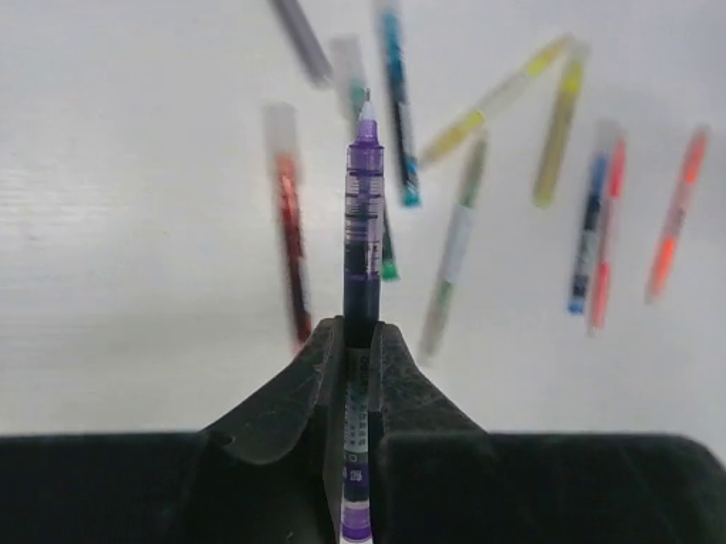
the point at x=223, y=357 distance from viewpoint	29.4 centimeters
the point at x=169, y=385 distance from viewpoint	28.4 centimeters
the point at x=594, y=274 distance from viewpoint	38.7 centimeters
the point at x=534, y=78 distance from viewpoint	36.5 centimeters
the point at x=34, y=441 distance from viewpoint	3.5 centimeters
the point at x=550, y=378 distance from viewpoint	37.7 centimeters
